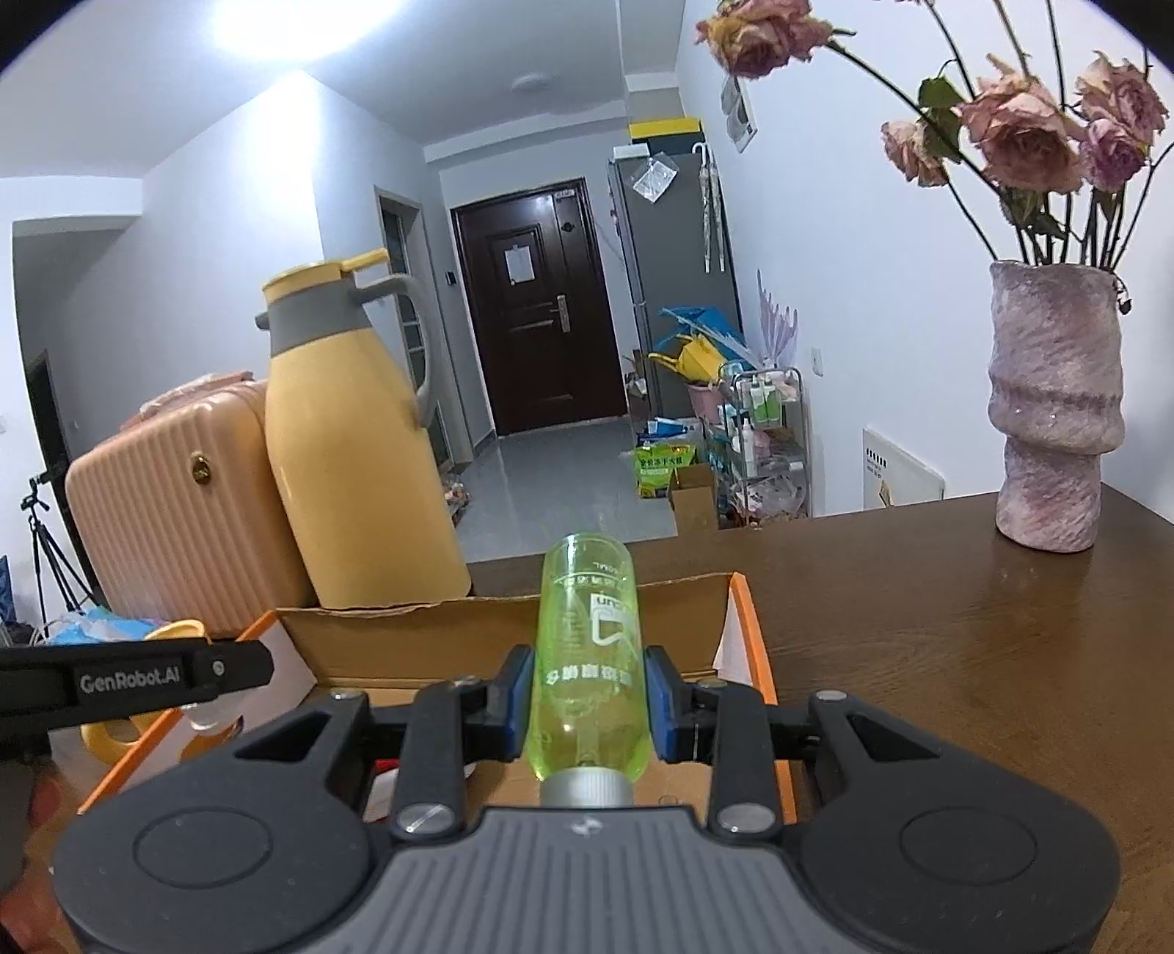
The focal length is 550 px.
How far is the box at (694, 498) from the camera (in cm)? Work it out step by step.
True size ≈ 17.1 cm
Edges: (671, 502), (715, 495)
Size in the image = √((715 - 671)² + (502 - 495)²) = 45 px
Distance from the camera = focal length · true size / size in the image = 550 · 17.1 / 45 = 209.0 cm
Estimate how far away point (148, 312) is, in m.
2.320
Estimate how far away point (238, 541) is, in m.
0.406
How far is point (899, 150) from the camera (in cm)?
31.7
